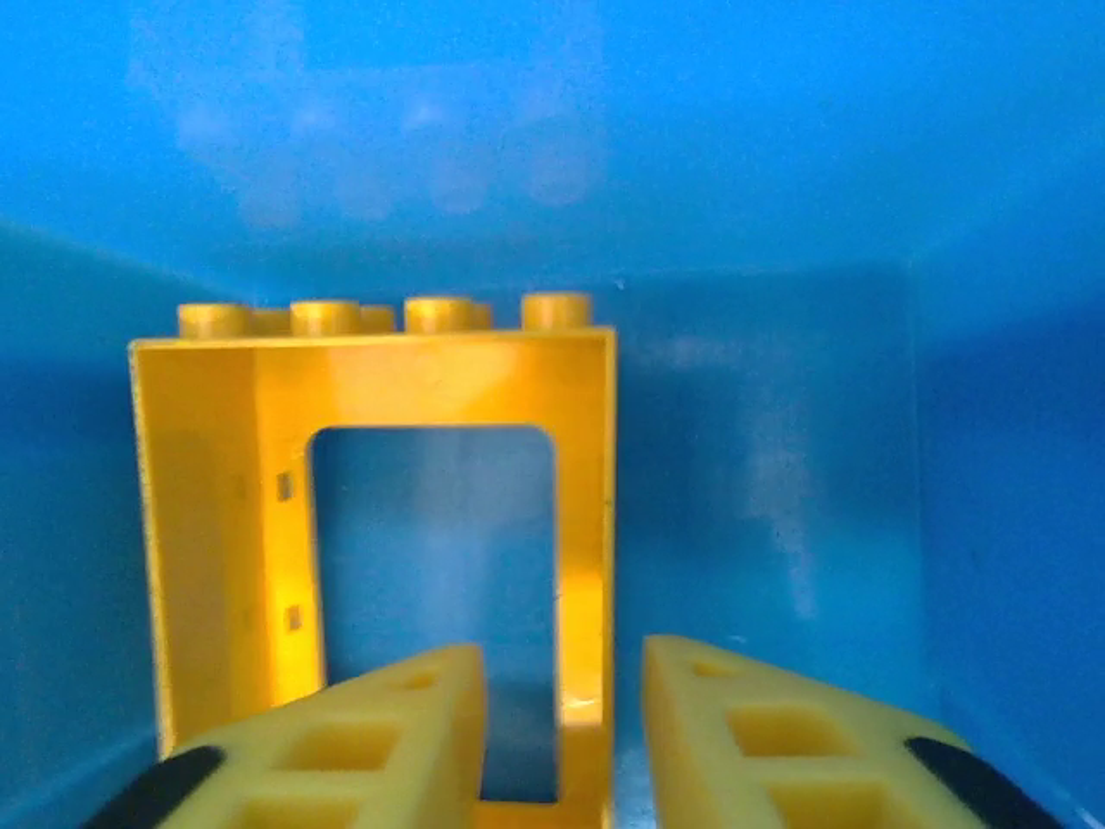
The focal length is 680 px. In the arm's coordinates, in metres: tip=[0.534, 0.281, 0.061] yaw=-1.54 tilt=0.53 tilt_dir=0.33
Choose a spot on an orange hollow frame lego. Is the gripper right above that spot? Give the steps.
Orange hollow frame lego: pixel (372, 518)
Where the gripper would land: (582, 632)
Gap right in the picture ≈ -0.042 m
Gap up in the picture ≈ 0.018 m
Picture right, in the arm's axes = (cos(yaw), sin(yaw)) = (cos(-1.54), sin(-1.54)) = (0.031, -1.000)
Picture up, in the arm's axes = (-sin(yaw), cos(yaw)) = (1.000, 0.031)
Move = gap right · picture right + gap up · picture up = -0.042 · (0.031, -1.000) + 0.018 · (1.000, 0.031) = (0.017, 0.043) m
Goal = tip + move = (0.534, 0.281) + (0.017, 0.043) = (0.551, 0.324) m
Distance to move = √(0.017² + 0.043²) = 0.046 m
Lined up (within 0.02 m)? 0.046 ≥ 0.02, so no
